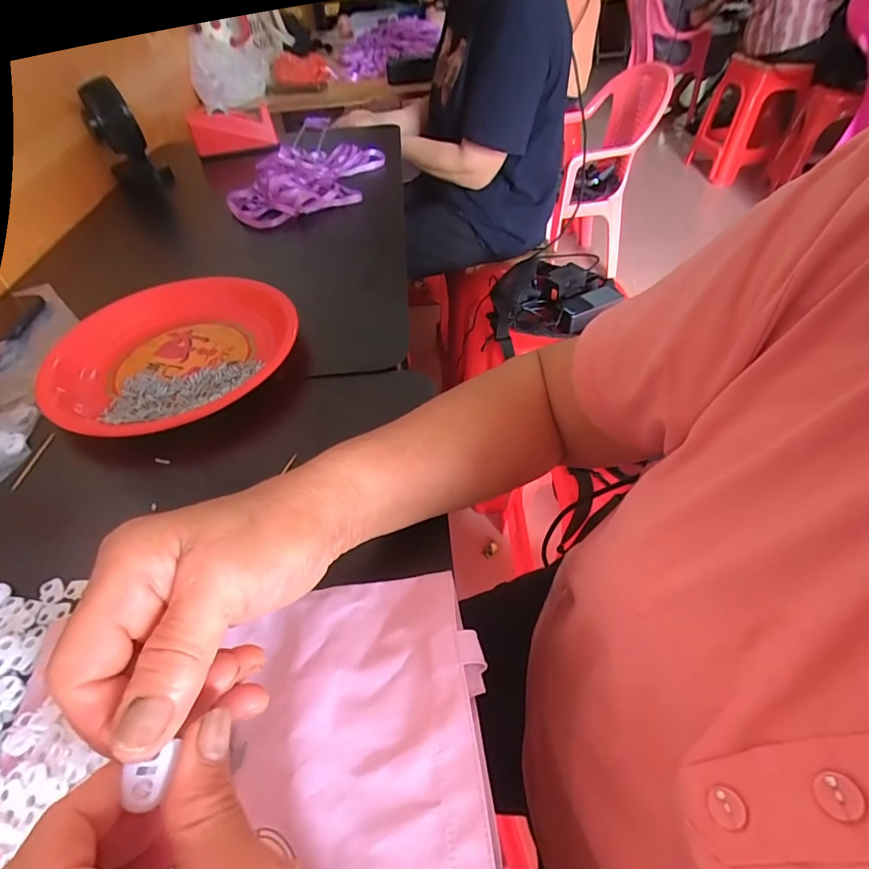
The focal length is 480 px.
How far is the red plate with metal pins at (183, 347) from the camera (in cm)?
45.1
